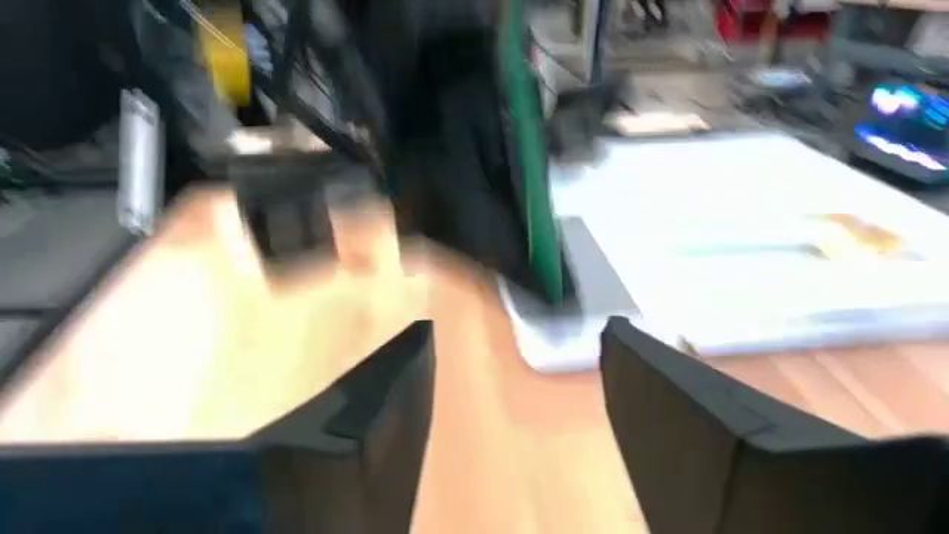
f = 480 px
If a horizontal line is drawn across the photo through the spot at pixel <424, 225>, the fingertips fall below it.
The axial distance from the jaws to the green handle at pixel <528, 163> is 93 mm.
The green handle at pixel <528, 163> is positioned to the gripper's right.
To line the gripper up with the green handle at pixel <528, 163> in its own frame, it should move 11 mm right and 26 mm up.
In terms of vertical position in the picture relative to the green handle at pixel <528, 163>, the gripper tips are further down.
